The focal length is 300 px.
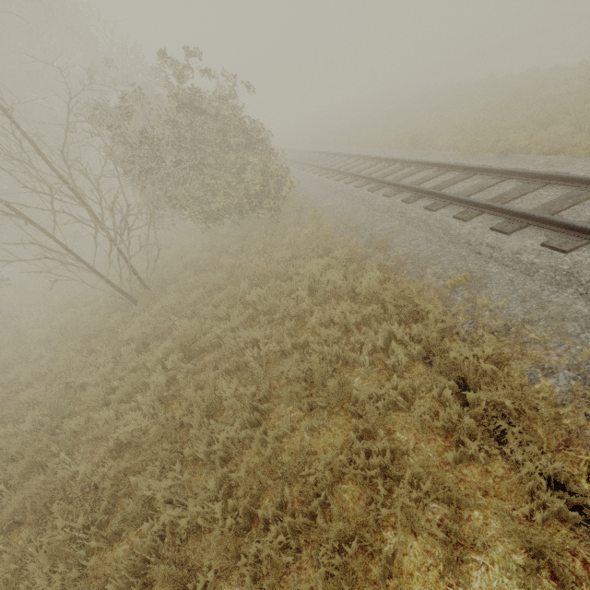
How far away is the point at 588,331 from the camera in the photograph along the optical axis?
11.3 feet

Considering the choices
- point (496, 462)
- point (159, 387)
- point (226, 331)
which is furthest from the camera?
point (226, 331)

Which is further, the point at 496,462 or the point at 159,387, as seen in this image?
the point at 159,387

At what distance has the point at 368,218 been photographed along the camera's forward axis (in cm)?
827

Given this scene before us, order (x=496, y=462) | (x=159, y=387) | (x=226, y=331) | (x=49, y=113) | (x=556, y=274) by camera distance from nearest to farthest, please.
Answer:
(x=496, y=462) < (x=556, y=274) < (x=159, y=387) < (x=226, y=331) < (x=49, y=113)

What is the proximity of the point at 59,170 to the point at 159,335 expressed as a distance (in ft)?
59.1

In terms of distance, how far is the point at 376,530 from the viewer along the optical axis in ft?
10.0

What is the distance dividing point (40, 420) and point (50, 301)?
27.7 feet

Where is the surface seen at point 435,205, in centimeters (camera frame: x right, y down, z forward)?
(338, -216, 708)

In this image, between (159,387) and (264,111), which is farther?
(264,111)

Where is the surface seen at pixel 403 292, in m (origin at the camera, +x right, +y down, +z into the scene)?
(1.91, -0.04, 5.20)

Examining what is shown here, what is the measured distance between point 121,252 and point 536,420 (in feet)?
31.4

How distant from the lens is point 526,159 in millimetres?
8047

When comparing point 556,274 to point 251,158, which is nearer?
point 556,274

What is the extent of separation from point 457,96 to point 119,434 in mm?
26704

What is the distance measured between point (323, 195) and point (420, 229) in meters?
5.68

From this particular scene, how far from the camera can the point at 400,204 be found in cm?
797

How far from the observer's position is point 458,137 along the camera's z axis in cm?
1245

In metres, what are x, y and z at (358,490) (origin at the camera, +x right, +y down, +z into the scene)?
(0.73, 2.26, 3.40)

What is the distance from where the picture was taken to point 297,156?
21.4 meters

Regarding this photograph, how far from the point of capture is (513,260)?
4.78 meters
